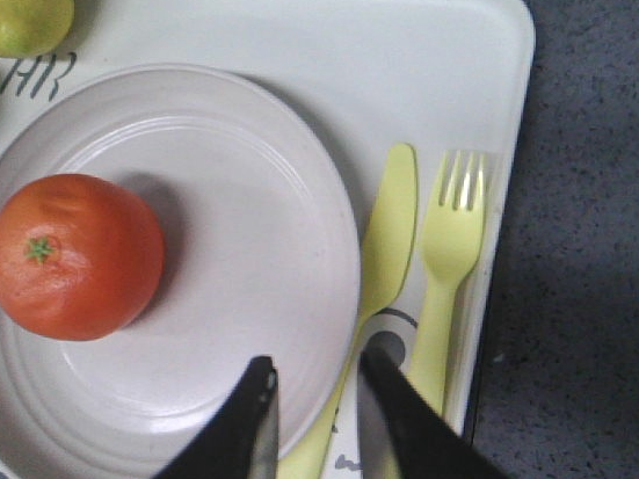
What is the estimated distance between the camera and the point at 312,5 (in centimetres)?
28.4

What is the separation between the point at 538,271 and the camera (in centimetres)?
24.1

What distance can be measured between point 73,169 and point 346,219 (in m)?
0.148

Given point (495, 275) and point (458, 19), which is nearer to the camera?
point (495, 275)

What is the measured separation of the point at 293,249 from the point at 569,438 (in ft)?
0.447

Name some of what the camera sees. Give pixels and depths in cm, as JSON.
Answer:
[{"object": "yellow knife", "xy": [380, 265], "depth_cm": 24.9}, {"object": "orange", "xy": [73, 255], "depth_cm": 21.9}, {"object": "plate", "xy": [234, 287], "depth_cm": 26.5}, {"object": "tray", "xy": [434, 44], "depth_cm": 26.6}]

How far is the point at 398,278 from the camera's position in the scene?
0.246 metres

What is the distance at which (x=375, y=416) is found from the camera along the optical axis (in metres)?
0.089

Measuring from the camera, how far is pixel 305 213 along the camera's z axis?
0.863ft

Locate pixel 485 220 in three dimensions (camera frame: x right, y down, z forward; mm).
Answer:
(69, -8, 240)

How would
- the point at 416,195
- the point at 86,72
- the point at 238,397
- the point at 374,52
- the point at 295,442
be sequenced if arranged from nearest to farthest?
1. the point at 238,397
2. the point at 295,442
3. the point at 416,195
4. the point at 374,52
5. the point at 86,72

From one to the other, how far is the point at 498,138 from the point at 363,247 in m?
0.074

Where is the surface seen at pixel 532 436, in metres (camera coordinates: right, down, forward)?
(0.085, 0.078, 0.230)

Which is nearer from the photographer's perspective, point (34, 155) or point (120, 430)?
point (120, 430)

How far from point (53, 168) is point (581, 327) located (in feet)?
0.854

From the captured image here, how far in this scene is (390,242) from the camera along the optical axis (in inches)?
9.83

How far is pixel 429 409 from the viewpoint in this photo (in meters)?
0.089

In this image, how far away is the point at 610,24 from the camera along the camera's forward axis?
25.6 centimetres
